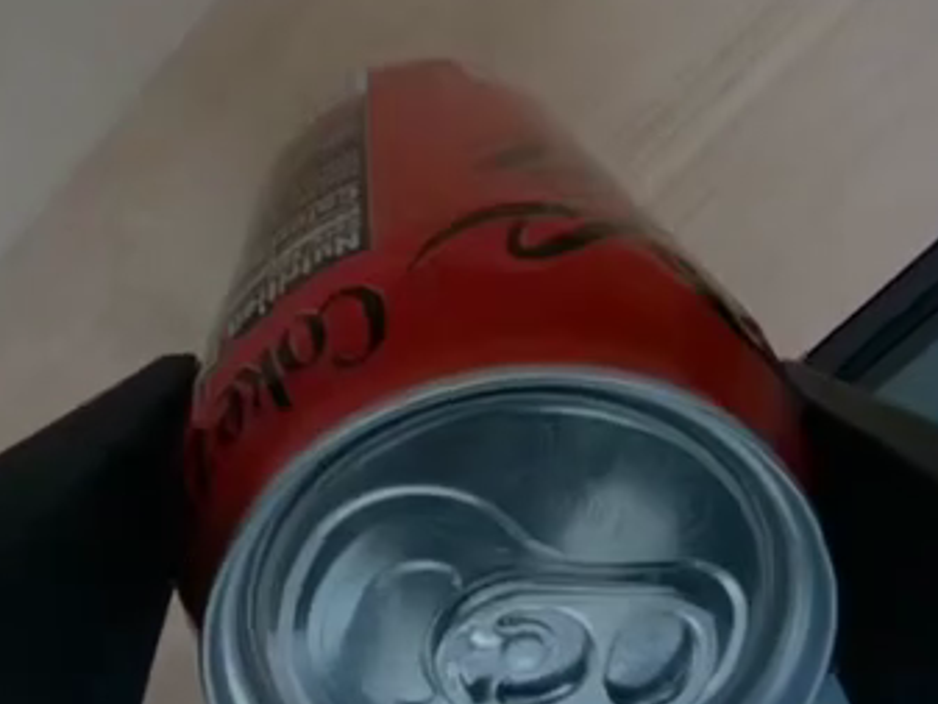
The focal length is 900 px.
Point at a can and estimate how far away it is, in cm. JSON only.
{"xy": [507, 555], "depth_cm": 7.8}
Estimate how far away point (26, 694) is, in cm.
6.0
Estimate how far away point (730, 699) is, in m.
0.082
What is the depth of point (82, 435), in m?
0.077
